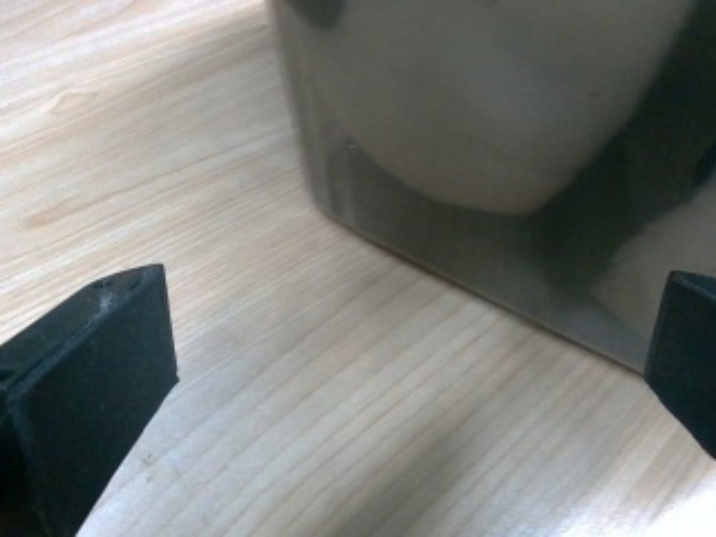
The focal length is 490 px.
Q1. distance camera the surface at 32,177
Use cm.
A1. Close to 19.4 cm.

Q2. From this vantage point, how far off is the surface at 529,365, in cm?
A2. That's 15.9 cm.

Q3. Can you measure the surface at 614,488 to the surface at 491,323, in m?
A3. Straight line: 0.060 m.

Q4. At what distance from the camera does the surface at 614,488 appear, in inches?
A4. It's roughly 5.5 in from the lens.

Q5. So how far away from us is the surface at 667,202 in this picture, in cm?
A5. Its depth is about 9.0 cm.

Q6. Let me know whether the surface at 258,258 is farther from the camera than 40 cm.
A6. No

